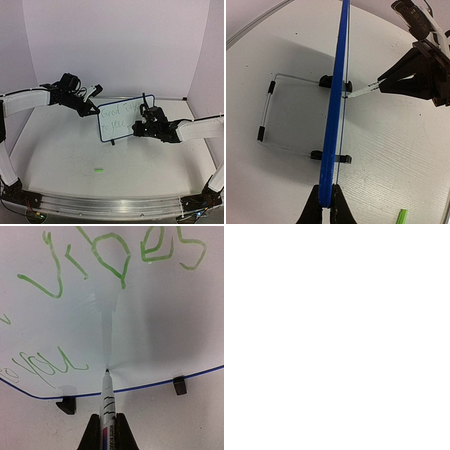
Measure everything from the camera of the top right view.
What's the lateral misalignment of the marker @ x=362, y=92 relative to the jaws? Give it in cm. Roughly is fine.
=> right by 5 cm
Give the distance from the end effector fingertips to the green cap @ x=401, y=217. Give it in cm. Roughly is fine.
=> roughly 27 cm
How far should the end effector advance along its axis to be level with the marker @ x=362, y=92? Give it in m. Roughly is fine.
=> roughly 0.17 m
